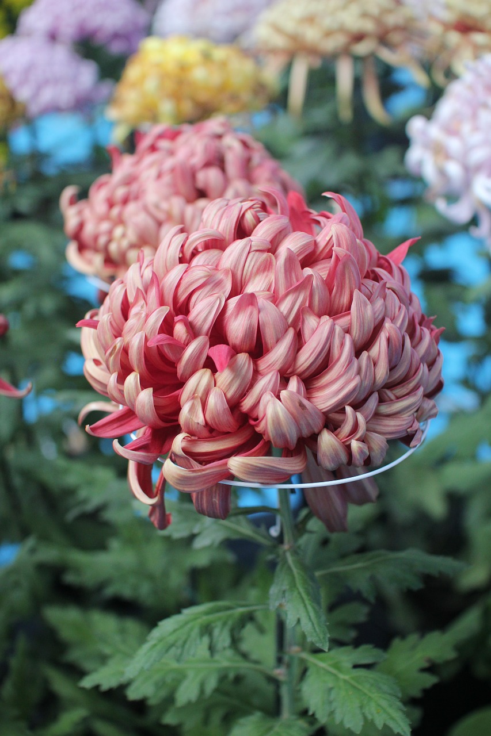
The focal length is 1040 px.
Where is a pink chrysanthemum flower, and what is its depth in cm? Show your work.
Pixel: (262, 355)
Edges: (94, 387), (430, 319)
Size in the image = sqrt((430 - 94)**2 + (387 - 319)**2) = 343 px
Actual size ~ 14.9 cm
Distance from the camera = focal length * actual size / size in the image = 1040 * 14.9 / 343 = 45.2 cm
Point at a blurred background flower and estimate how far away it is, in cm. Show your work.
Pixel: (163, 191)
Edges: (68, 248), (256, 142)
Size in the image = sqrt((256 - 68)**2 + (248 - 142)**2) = 216 px
Actual size ~ 12.6 cm
Distance from the camera = focal length * actual size / size in the image = 1040 * 12.6 / 216 = 60.7 cm
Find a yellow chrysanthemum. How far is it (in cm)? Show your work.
Pixel: (187, 81)
Edges: (115, 91), (265, 76)
Size in the image = sqrt((265 - 115)**2 + (91 - 76)**2) = 151 px
Actual size ~ 12.3 cm
Distance from the camera = focal length * actual size / size in the image = 1040 * 12.3 / 151 = 84.7 cm
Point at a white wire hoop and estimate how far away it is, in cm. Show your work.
Pixel: (336, 480)
Edges: (220, 481), (423, 441)
Size in the image = sqrt((423 - 220)**2 + (481 - 441)**2) = 207 px
Actual size ~ 8.9 cm
Distance from the camera = focal length * actual size / size in the image = 1040 * 8.9 / 207 = 44.7 cm
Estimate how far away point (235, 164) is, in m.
0.598
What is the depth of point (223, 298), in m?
0.450
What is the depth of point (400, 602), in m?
0.989
